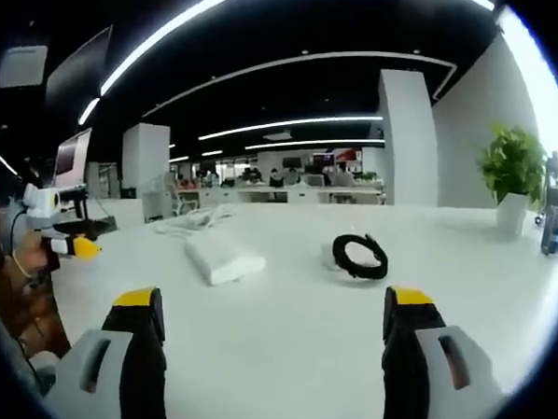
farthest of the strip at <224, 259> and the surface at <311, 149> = the surface at <311, 149>
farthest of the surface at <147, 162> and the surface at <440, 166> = the surface at <147, 162>
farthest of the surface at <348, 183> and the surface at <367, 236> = the surface at <348, 183>
